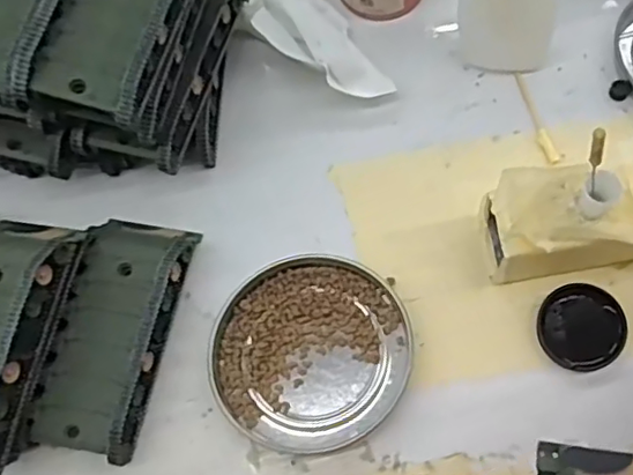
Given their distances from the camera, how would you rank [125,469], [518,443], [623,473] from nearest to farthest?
[623,473] < [518,443] < [125,469]

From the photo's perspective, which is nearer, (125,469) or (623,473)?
(623,473)

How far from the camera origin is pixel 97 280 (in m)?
0.291

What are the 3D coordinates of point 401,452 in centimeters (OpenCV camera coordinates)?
(3.4, 8.5, 25.6)

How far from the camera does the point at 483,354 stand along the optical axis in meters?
0.267

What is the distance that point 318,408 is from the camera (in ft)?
0.876

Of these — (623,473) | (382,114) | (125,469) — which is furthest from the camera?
(382,114)

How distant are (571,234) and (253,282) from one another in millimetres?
132

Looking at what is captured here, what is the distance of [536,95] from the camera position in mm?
307

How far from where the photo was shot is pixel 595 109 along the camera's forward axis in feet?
0.985

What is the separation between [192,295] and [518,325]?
0.139 meters

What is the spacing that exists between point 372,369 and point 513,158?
0.115 meters

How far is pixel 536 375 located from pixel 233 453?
0.125m

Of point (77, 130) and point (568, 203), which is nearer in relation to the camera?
point (568, 203)

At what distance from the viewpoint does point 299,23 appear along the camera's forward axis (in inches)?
12.43

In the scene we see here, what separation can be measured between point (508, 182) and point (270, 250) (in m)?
0.110

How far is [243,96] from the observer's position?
1.098 feet

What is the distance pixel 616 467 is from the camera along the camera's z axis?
16.3 cm

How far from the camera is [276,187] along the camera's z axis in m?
0.313

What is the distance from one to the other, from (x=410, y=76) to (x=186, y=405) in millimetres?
178

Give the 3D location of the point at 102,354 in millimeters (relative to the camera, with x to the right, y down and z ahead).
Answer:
(-83, 47, 281)

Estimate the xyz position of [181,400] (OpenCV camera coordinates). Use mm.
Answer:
(-52, 66, 278)
